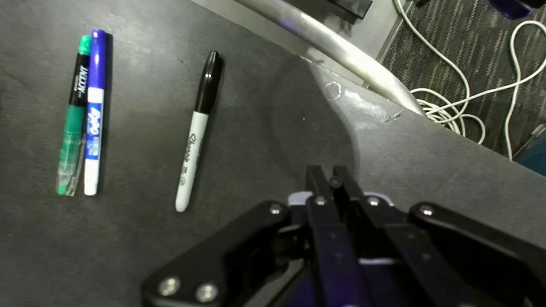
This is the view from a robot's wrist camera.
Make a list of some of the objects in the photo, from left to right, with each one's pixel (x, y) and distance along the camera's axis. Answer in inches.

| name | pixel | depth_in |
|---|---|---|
| green highlighter | [71, 155] | 10.3 |
| blue expo marker | [97, 76] | 9.8 |
| black sharpie marker | [208, 87] | 9.8 |
| silver metal tube | [294, 20] | 13.1 |
| white cable | [451, 115] | 43.2 |

